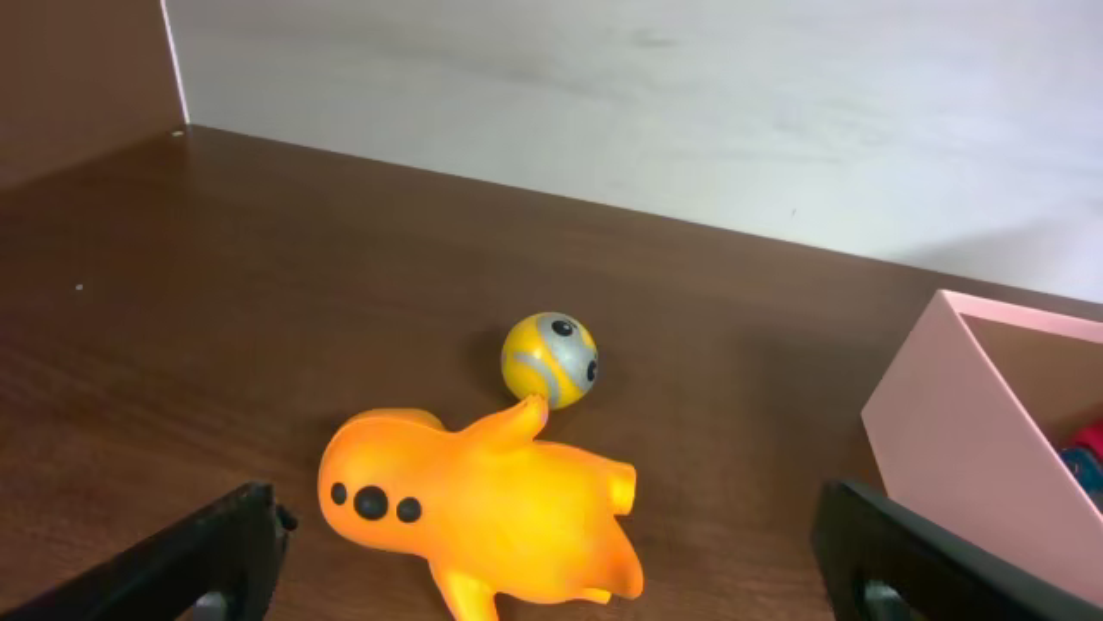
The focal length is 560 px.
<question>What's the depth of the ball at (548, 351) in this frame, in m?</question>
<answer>about 0.307 m</answer>
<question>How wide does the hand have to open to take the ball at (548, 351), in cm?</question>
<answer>about 5.4 cm</answer>
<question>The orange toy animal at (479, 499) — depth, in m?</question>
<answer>about 0.214 m</answer>
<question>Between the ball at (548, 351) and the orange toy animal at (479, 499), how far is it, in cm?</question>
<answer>about 10.8 cm</answer>
